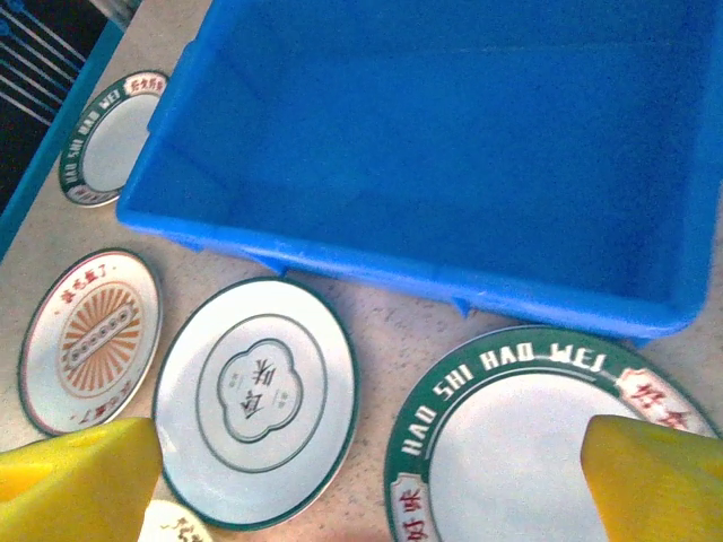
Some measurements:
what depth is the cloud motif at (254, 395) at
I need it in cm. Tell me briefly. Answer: Its depth is about 33.4 centimeters.
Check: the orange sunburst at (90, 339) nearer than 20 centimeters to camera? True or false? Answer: false
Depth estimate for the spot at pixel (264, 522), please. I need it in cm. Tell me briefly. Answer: 28.6 centimeters.
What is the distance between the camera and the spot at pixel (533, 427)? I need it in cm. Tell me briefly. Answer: Around 25.7 centimeters.
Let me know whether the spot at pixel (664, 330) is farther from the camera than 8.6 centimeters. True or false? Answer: true
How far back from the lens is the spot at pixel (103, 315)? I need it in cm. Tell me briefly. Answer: Close to 42.8 centimeters.
